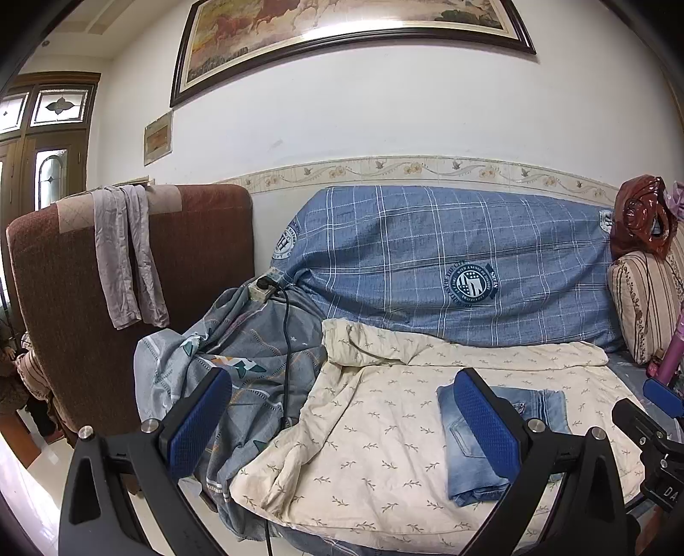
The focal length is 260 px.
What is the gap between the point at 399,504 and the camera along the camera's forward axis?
0.285 meters

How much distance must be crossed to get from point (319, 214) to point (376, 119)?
50.5 cm

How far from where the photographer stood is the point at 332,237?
0.750m

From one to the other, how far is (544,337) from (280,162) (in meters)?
1.190

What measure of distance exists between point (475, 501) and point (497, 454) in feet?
1.103

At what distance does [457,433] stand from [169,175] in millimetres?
1751

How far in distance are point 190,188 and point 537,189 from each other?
52.22 inches

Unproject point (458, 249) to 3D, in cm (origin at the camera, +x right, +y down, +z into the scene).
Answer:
(33.4, -12.9, 68.8)

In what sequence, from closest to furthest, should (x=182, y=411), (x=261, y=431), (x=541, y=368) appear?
(x=182, y=411), (x=261, y=431), (x=541, y=368)

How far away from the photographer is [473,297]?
65.0 centimetres

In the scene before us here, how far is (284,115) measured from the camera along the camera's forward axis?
95.7 cm

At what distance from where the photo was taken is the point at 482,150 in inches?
31.95

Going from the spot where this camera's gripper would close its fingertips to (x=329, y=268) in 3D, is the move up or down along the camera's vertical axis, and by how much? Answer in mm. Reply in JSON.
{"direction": "up", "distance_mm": 111}

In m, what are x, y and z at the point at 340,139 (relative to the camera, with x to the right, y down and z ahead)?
(-0.002, -0.635, 0.943)

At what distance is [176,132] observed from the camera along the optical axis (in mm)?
1094

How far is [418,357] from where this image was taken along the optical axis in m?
0.641

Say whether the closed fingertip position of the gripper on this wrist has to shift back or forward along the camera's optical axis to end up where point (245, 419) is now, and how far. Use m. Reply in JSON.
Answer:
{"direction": "forward", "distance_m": 0.236}

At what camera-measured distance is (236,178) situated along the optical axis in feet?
3.617

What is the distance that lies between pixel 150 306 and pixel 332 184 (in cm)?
80.9

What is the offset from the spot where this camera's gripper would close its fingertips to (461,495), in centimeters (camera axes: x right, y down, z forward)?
(16.5, 24.0, 12.3)

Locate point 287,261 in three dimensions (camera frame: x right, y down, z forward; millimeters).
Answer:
(-165, -101, 792)

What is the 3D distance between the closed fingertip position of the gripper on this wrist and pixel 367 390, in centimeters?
45.3

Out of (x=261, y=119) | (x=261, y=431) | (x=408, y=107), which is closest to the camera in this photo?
(x=261, y=431)

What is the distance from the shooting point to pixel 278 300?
2.422 feet

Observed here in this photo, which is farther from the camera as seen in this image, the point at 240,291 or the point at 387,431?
the point at 240,291

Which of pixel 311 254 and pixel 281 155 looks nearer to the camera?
pixel 311 254
